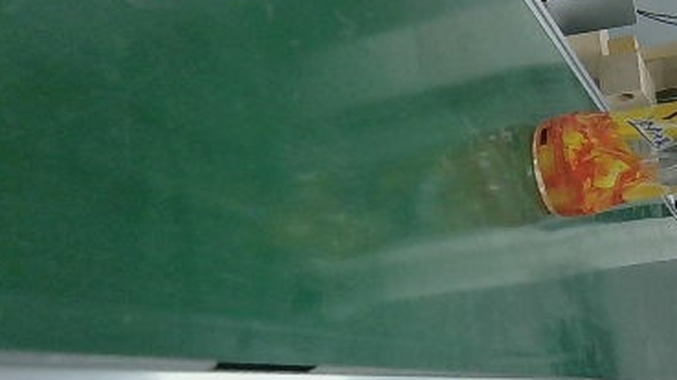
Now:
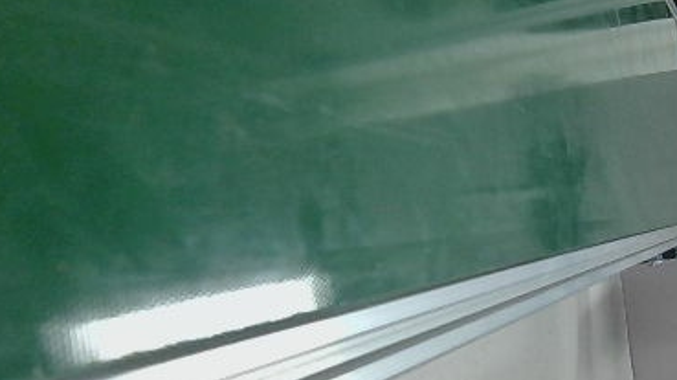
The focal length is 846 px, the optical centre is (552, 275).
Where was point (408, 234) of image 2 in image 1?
[517, 345]
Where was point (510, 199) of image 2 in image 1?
[561, 337]
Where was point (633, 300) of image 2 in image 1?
out of view
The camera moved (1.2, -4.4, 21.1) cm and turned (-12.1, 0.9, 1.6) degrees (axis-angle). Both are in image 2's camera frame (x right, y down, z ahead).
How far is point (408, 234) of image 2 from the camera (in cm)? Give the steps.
In image 1: (517, 345)
Lens distortion: small
Without the rotation = (517, 345) rotated by (12.1, -0.9, -1.6) degrees = (503, 167)
Parallax in x = 503 − 408 = 95 px
Pixels from centre = 503 − 552 = -49 px
Depth = (focal length × move right − pixels from centre × move ahead) / parallax = (846 × 1.2 − (-49) × 21.1) / 95 = (1015.2 − (-1033.9)) / 95 = 2049.1 / 95 = 21.6 cm
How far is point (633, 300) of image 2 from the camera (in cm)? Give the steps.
In image 1: out of view, so can't triangulate
Estimated depth ≈ 158.1 cm
